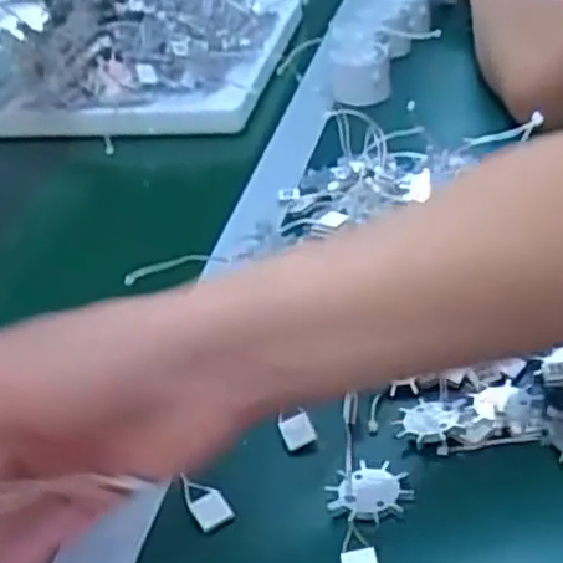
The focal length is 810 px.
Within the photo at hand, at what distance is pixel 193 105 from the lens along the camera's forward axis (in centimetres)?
75.0

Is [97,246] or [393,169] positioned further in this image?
[97,246]

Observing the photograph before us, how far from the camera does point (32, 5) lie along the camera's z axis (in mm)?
1124

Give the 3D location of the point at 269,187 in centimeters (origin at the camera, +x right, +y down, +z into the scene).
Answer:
(-0.9, -8.9, 82.9)

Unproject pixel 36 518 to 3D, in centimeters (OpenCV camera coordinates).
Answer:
(-9.8, 9.7, 33.7)

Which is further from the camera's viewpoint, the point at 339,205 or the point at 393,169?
the point at 393,169

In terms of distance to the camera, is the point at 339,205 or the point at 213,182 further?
the point at 213,182

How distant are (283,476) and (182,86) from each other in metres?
0.464

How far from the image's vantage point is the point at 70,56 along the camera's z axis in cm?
77.9

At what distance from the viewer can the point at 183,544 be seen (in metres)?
0.369

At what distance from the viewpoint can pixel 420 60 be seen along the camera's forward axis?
0.760 meters

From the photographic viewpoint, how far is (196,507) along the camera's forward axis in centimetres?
38.5

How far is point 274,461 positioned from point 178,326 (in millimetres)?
130

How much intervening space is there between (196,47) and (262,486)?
50.9cm

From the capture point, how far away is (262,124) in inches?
30.63

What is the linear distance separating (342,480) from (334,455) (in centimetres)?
2.6

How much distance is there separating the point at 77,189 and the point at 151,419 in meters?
0.559

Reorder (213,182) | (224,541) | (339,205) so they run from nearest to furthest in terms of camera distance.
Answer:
1. (224,541)
2. (339,205)
3. (213,182)

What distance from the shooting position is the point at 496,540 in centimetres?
35.2

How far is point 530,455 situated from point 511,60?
34.8 centimetres

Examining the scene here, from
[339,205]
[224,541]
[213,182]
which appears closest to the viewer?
[224,541]

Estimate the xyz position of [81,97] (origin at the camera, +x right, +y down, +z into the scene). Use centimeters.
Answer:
(-16.6, -15.1, 76.8)

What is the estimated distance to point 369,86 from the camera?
725mm
